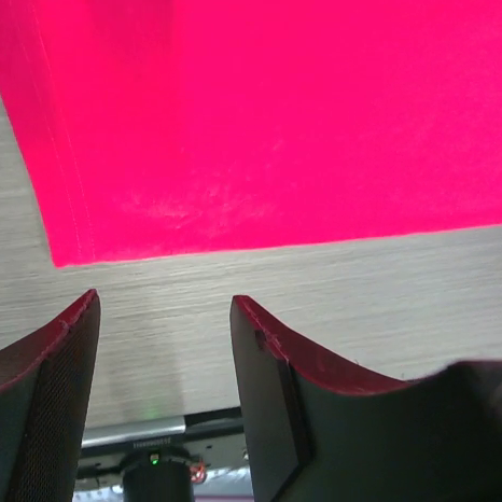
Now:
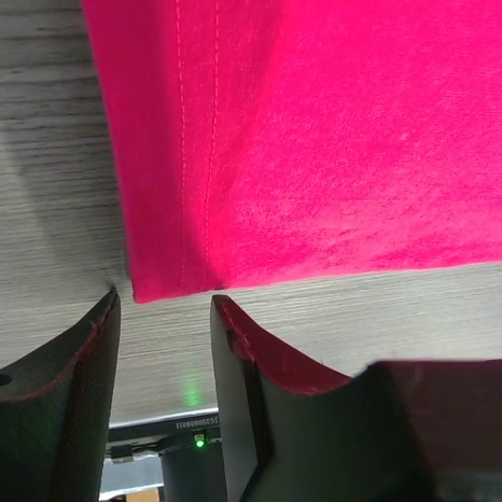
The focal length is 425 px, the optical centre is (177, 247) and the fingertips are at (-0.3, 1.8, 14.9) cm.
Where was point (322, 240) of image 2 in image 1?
[170, 225]
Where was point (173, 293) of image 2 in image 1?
[77, 260]
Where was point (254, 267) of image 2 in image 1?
[126, 245]
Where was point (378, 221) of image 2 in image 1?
[200, 209]
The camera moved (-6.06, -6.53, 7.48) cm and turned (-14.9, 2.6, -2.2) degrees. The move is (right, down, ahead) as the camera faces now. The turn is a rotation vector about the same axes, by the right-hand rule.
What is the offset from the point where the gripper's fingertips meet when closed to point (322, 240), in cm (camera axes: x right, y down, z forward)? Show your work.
In image 1: (170, 225)
Lens distortion: small
Corrected for the turn = (170, 225) rotated by (14.9, -2.6, 2.2) degrees = (153, 109)
Parallax in x = 153 - 322 = -169 px
Pixels from centre = 153 - 177 = -24 px
Depth = (focal length × move right - pixels from centre × move ahead) / parallax = (425 × (-6.06) - (-24) × 7.48) / (-169) = (-2575.5 - (-179.52)) / (-169) = -2395.98 / (-169) = 14.2 cm
Right of the camera = (x - centre x) × depth / focal length = (322 - 177) × 14.2 / 425 = 4.8 cm
Down from the camera = (y - centre y) × depth / focal length = (240 - 247) × 14.2 / 425 = -0.2 cm
Offset = (right, down, depth) - fingertips = (4.8, -0.2, 14.2) - (-0.3, 1.8, 14.9) = (5.1, -2.0, -0.7) cm
If I closed now, would that point be between the fingertips? no
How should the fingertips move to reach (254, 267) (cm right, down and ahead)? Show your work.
In image 1: (126, 245)
Lens distortion: small
Corrected for the turn = (126, 245) rotated by (14.9, -2.6, 2.2) degrees = (106, 129)
Parallax in x = 106 - 254 = -148 px
Pixels from centre = 106 - 177 = -71 px
Depth = (focal length × move right - pixels from centre × move ahead) / parallax = (425 × (-6.06) - (-71) × 7.48) / (-148) = (-2575.5 - (-531.08)) / (-148) = -2044.42 / (-148) = 13.8 cm
Right of the camera = (x - centre x) × depth / focal length = (254 - 177) × 13.8 / 425 = 2.5 cm
Down from the camera = (y - centre y) × depth / focal length = (267 - 247) × 13.8 / 425 = 0.6 cm
Offset = (right, down, depth) - fingertips = (2.5, 0.6, 13.8) - (-0.3, 1.8, 14.9) = (2.8, -1.2, -1.1) cm
If I closed now, would that point be between the fingertips? maybe
